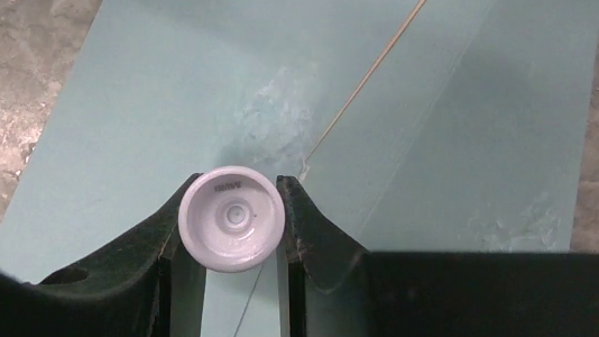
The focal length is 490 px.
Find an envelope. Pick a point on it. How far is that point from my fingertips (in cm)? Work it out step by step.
Where the fingertips would meet: at (245, 186), depth ≈ 14.9 cm
Envelope: at (233, 48), depth ≈ 15.8 cm
Ahead = object depth - fingertip depth = 15.8 - 14.9 = 0.9 cm
Right of the fingertips ≈ -0.4 cm
Down from the fingertips ≈ -4.3 cm
Straight-line distance = √(ahead² + right² + down²) = √(0.9² + (-0.4)² + (-4.3)²) = 4.4 cm
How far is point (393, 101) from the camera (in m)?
0.160
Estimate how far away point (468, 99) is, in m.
0.160
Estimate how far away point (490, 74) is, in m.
0.159
